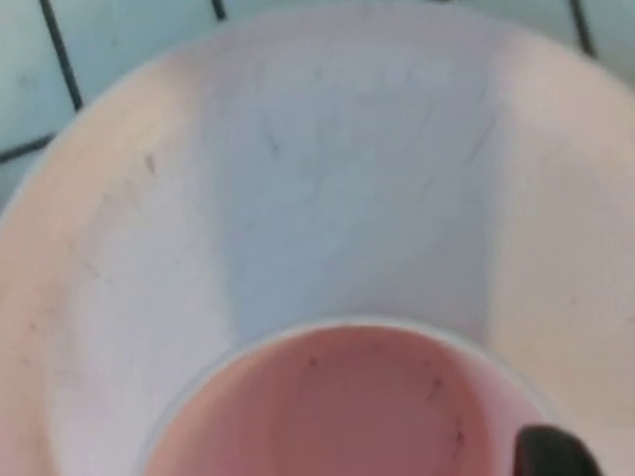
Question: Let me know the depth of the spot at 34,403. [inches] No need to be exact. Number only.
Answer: 11

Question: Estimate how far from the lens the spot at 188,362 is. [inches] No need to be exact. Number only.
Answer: 11

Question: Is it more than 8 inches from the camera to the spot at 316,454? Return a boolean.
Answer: true

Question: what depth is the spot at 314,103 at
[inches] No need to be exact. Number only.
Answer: 11

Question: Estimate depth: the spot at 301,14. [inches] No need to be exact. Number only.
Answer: 11

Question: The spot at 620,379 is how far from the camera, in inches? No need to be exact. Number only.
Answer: 11

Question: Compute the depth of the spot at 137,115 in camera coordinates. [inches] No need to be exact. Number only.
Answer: 11

